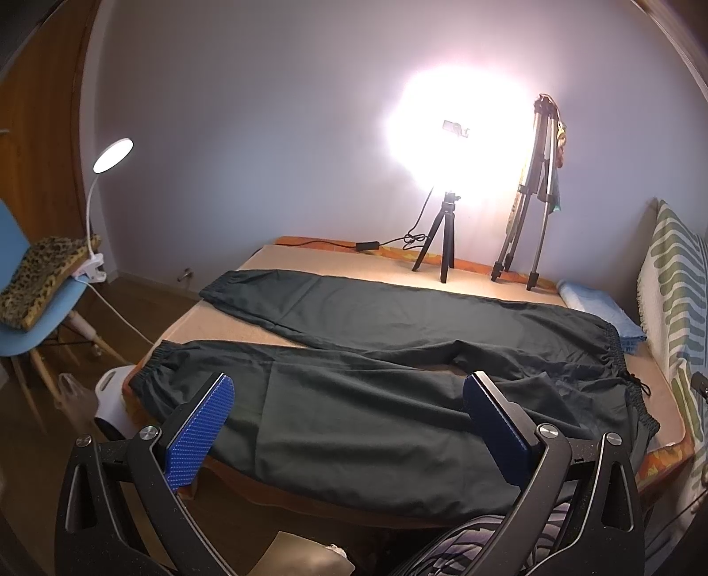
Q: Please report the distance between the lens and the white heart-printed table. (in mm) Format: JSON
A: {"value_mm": null}
Q: How far would I have to move to get from point (358,267) to point (226,103) in a straight line in mm? Format: JSON
A: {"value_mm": 625}
Q: Is a tall tripod in the frame? Format: JSON
A: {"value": true}
Q: Please identify which of point (134,354) and point (479,461) is nearest the camera. Format: JSON
A: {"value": "point (479,461)"}
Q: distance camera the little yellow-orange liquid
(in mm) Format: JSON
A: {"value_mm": null}
